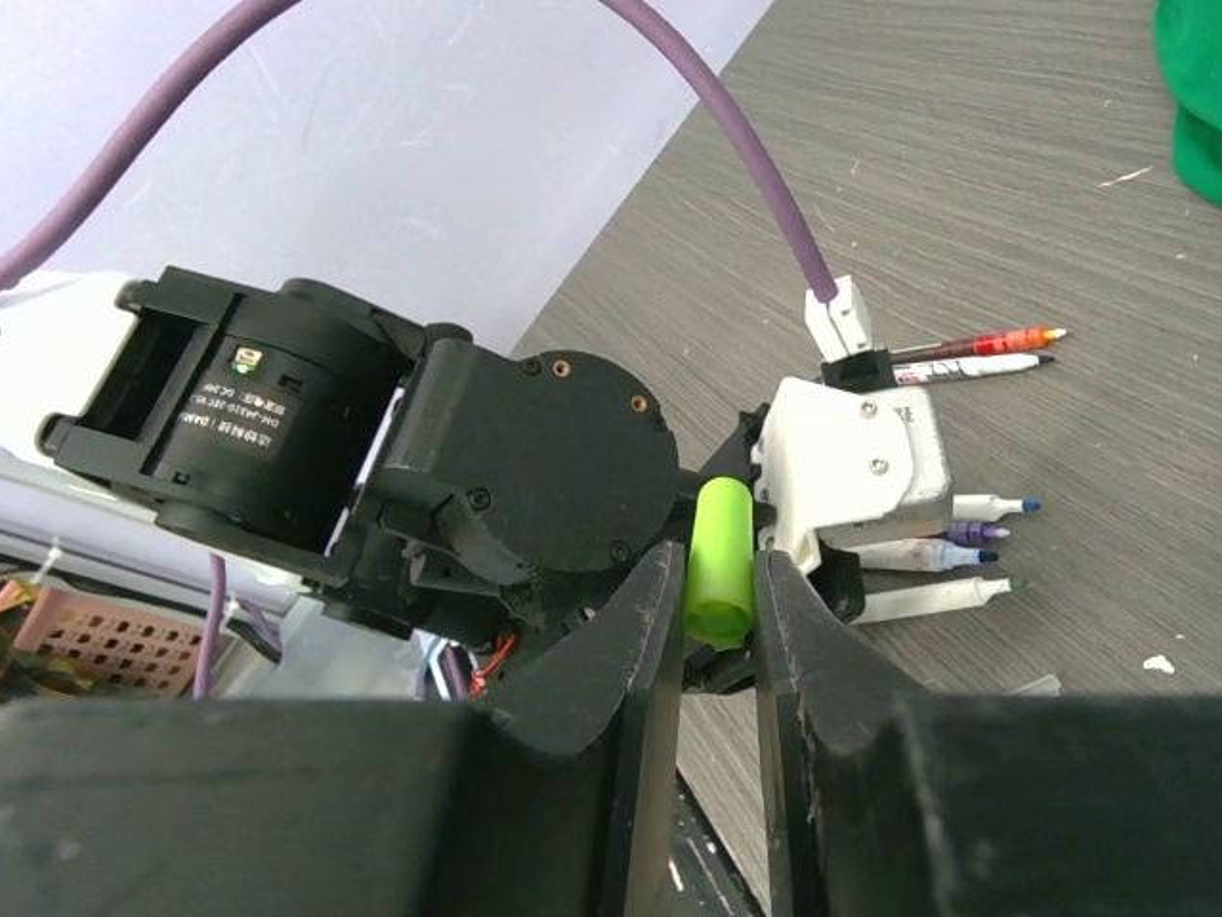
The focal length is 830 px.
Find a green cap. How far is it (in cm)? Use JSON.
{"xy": [716, 610], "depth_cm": 13.1}
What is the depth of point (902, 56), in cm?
56.0
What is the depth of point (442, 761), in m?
0.036
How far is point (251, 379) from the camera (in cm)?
22.1
